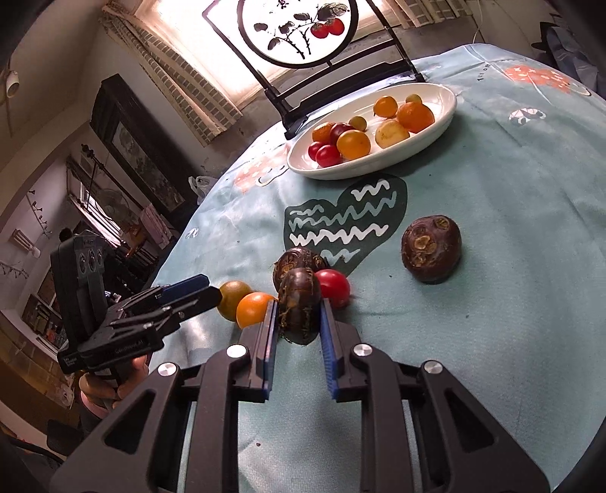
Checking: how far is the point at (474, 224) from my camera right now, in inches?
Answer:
5.1
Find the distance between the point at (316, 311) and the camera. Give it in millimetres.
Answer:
113
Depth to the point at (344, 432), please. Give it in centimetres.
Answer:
9.8
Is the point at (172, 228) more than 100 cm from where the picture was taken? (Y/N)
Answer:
Y.
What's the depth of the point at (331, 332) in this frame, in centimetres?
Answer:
8.7
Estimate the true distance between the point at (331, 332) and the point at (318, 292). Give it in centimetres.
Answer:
3.3
